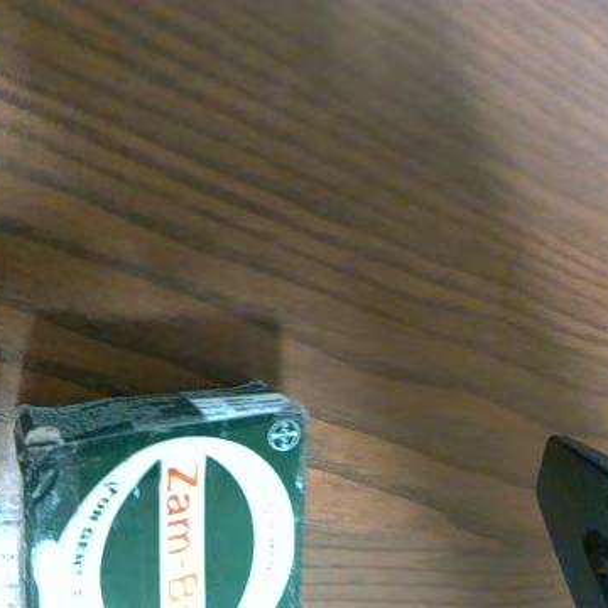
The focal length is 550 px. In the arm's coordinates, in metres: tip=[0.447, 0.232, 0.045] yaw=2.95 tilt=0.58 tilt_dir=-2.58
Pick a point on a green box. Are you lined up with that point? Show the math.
Green box: at (166, 473)
Where the gripper would land: (205, 472)
Error right in the picture: about -0.007 m
Error up in the picture: about 0.002 m
Picture right, in the arm's axes = (cos(yaw), sin(yaw)) = (cos(2.95), sin(2.95)) = (-0.982, 0.190)
Picture up, in the arm's axes = (-sin(yaw), cos(yaw)) = (-0.190, -0.982)
Move = error right * picture right + error up * picture up = -0.007 * (-0.982, 0.190) + 0.002 * (-0.190, -0.982) = (0.006, -0.003) m
New position = tip + move = (0.447, 0.232) + (0.006, -0.003) = (0.453, 0.229) m
Distance to move = sqrt(0.006^2 + (-0.003)^2) = 0.007 m
Lined up (within 0.02 m)? 0.007 < 0.02, so yes
